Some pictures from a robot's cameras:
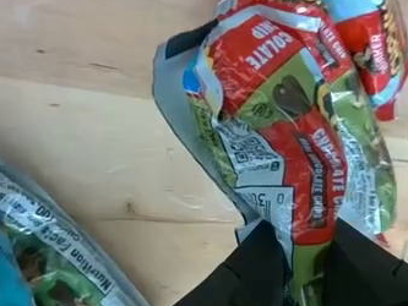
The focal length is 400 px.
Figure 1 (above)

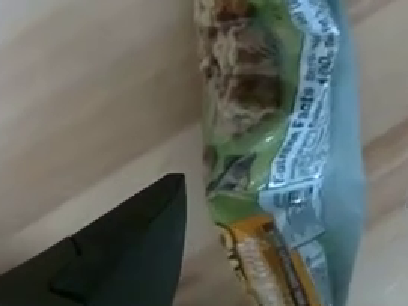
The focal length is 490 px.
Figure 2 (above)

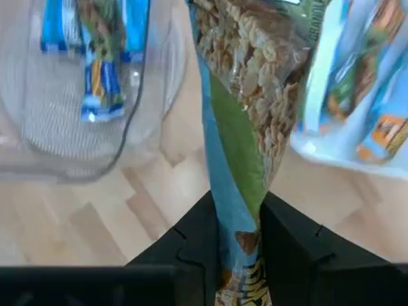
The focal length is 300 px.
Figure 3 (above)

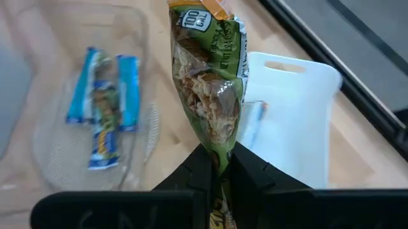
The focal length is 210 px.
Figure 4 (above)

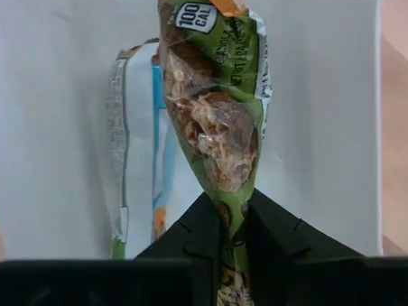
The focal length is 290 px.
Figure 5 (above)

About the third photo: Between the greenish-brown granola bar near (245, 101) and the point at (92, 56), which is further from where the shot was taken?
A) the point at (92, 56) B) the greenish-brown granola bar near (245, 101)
A) the point at (92, 56)
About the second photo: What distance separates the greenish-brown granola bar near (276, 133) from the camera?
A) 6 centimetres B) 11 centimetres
B) 11 centimetres
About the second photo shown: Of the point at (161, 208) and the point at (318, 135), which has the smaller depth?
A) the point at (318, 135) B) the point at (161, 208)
B) the point at (161, 208)
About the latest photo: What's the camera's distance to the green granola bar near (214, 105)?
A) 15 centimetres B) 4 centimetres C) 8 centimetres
C) 8 centimetres
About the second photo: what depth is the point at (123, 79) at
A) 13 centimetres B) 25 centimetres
A) 13 centimetres
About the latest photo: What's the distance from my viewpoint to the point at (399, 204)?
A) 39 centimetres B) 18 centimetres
B) 18 centimetres
